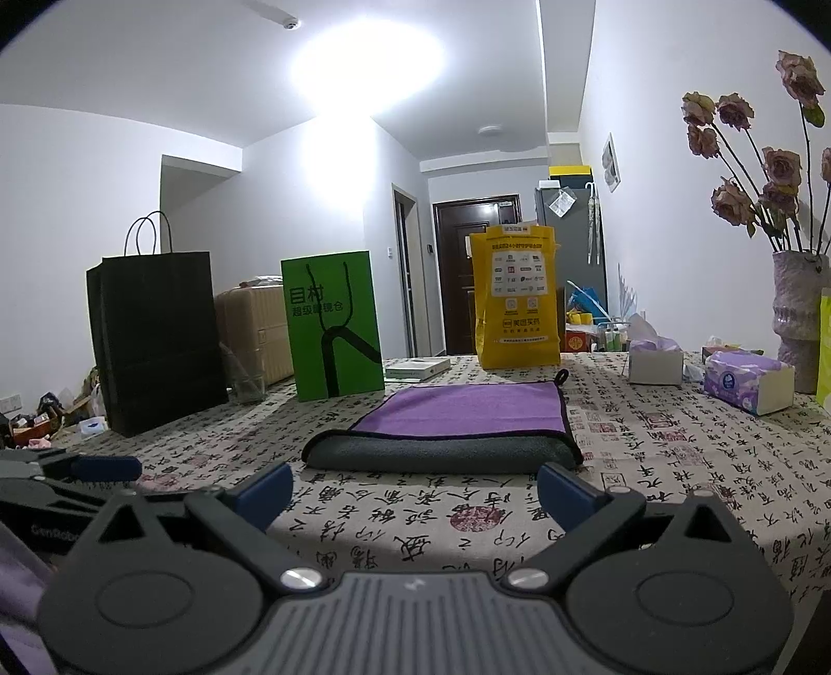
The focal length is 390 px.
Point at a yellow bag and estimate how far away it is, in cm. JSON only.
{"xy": [514, 284], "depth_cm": 77.7}
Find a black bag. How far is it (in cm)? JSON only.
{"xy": [151, 306], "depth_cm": 58.8}
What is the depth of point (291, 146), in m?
3.146
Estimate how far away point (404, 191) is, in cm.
418.2
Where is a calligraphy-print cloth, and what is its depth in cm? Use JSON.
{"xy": [665, 441], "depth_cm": 37.7}
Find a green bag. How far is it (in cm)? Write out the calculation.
Position in the image: (330, 298)
Opposite edges: (288, 331), (377, 320)
Size in the image = √((377 − 288)² + (331 − 320)²) = 90 px
True size ≈ 17.2 cm
Distance from the camera = focal length × true size ÷ size in the image = 390 × 17.2 ÷ 90 = 74.5 cm
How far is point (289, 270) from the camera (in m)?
0.683
